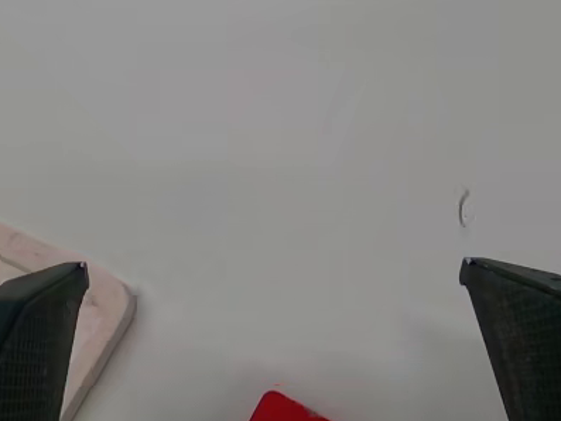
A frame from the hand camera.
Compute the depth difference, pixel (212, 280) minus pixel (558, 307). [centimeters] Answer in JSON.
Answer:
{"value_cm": 8.7}
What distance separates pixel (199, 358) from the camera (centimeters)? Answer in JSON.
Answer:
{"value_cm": 15.3}
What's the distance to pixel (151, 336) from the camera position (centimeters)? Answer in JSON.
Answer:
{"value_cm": 15.6}
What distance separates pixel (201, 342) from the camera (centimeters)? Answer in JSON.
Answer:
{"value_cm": 15.6}
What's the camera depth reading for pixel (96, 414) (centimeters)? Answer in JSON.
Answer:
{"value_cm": 14.2}
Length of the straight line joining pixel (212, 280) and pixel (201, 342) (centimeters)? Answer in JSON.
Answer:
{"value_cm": 2.0}
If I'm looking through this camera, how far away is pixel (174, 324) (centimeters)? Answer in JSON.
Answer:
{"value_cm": 15.9}
